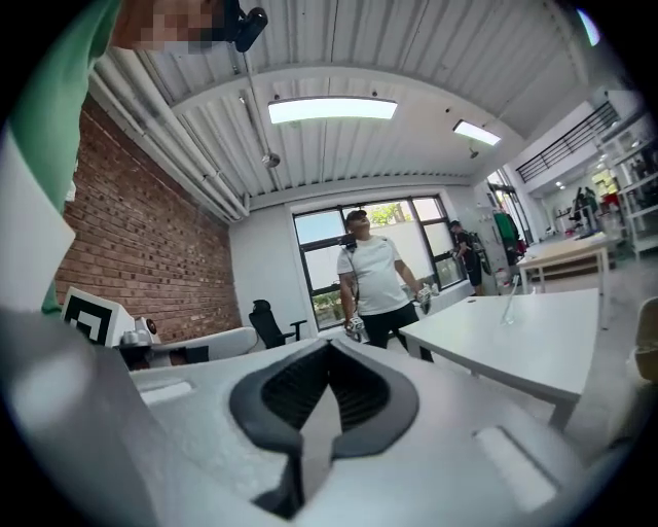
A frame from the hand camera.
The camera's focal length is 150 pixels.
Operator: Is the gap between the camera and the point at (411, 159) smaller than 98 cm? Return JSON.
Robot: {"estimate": false}
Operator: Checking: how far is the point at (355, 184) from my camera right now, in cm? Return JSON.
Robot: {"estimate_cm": 263.9}
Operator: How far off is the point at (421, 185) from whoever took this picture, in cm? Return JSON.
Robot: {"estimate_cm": 292.7}
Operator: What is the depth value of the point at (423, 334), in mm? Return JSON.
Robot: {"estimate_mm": 629}
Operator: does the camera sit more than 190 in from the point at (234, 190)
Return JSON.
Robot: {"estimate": false}
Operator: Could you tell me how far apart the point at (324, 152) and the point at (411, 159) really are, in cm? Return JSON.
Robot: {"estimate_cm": 164.6}
